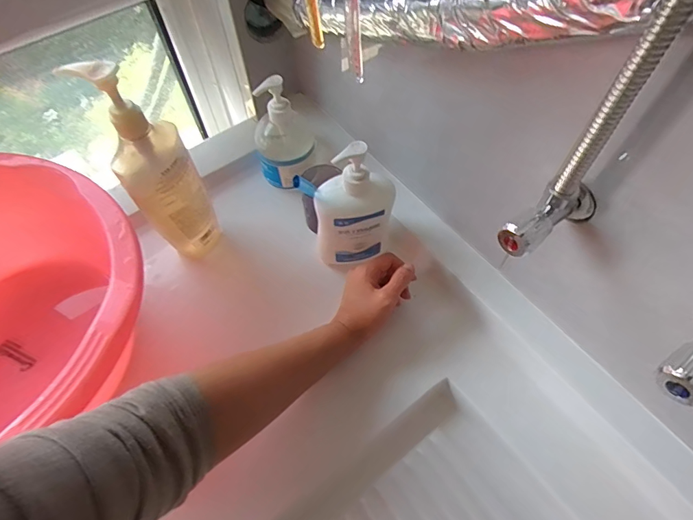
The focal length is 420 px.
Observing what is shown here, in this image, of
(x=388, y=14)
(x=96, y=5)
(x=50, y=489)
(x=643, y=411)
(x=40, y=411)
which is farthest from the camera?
(x=96, y=5)

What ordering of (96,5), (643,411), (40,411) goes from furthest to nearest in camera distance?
(96,5), (643,411), (40,411)

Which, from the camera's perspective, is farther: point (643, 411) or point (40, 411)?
point (643, 411)

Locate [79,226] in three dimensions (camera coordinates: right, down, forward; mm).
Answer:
(-340, -42, 534)

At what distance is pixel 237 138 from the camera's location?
0.71m

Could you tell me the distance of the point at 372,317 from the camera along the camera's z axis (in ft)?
1.53

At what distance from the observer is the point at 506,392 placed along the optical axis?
0.49 metres

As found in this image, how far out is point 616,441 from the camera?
45.1 centimetres

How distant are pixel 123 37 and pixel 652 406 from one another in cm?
90.3

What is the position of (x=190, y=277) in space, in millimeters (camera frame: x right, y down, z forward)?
(-225, 25, 605)

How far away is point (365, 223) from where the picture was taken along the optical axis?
497 mm

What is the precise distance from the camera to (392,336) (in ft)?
1.70

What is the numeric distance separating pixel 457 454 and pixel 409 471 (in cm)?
5.8

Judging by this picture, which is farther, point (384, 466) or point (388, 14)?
point (384, 466)

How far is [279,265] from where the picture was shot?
693 millimetres

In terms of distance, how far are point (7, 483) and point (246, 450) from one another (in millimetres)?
258

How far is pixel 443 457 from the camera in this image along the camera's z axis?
1.563 ft

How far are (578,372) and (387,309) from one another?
227mm

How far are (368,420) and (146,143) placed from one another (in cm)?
38.3

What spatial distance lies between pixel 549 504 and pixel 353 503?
0.21 m

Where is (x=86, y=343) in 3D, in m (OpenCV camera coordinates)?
(-0.217, 0.069, 0.349)

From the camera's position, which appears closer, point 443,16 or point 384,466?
point 443,16

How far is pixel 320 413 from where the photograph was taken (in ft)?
1.56
